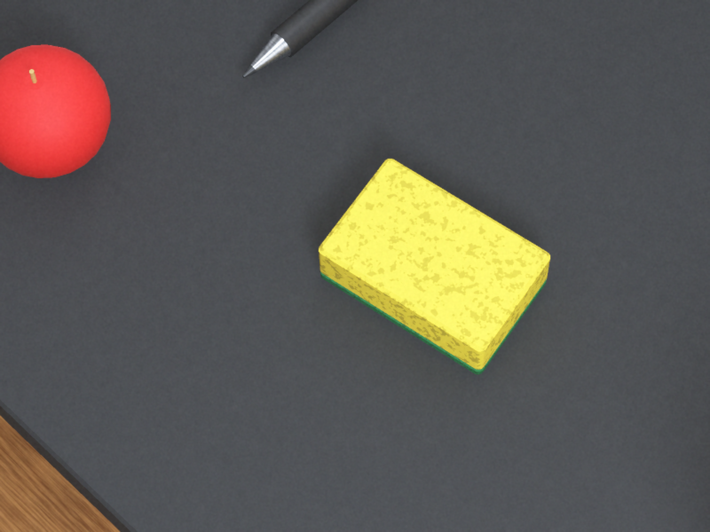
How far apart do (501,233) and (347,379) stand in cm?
10.9

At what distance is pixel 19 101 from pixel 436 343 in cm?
24.7

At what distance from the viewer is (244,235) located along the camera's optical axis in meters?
1.147

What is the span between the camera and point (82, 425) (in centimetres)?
110.3

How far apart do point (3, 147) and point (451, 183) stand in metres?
0.237

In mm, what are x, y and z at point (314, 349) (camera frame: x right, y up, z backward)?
(-21, -43, -1119)

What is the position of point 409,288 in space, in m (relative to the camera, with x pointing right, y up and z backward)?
(0.028, -0.011, -1.095)

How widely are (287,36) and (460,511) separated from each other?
280 millimetres

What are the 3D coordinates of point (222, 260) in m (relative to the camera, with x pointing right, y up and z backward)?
(-0.070, 0.003, -1.141)

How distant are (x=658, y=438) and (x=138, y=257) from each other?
11.32 inches

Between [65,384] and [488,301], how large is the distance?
0.727 feet

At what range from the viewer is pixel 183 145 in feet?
3.836

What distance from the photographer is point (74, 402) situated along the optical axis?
3.636ft

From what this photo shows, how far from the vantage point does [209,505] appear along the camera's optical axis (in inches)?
42.69

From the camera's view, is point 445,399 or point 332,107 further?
point 332,107

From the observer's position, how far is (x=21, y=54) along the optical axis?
1125mm

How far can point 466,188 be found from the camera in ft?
3.794

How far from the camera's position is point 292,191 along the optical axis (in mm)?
1157

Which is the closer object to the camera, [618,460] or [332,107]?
[618,460]

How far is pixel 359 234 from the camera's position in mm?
1108
